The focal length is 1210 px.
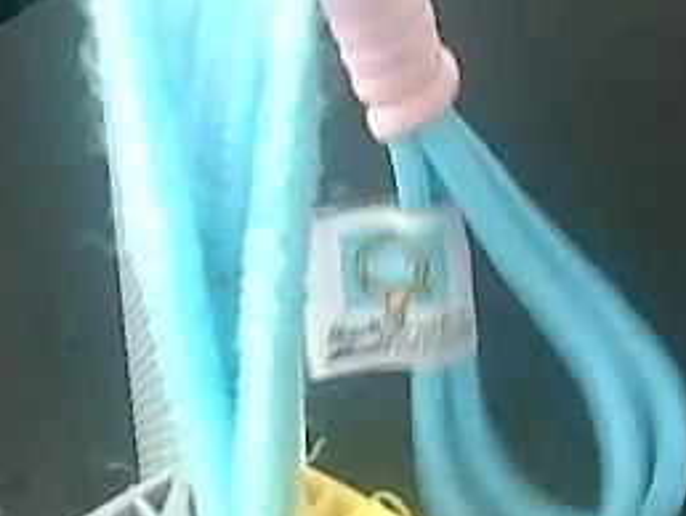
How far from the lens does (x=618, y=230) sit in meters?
0.35

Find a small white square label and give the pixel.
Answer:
[389,296]

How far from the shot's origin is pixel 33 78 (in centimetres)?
48.0

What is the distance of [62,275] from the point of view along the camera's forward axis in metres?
0.41

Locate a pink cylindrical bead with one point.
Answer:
(389, 41)

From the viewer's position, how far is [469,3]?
1.420ft

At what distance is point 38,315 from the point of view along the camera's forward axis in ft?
1.30

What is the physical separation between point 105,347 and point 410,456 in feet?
0.38

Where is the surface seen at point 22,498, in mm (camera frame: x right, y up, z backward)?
(-94, -70, -352)

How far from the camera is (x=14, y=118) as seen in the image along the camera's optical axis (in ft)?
1.53

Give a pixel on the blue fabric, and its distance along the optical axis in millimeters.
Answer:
(203, 51), 130 millimeters

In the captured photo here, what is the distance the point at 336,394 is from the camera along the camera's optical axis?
334 millimetres

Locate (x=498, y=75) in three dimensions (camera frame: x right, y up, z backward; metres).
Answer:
(0.052, 0.061, -0.406)

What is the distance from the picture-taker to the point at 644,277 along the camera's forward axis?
339 mm
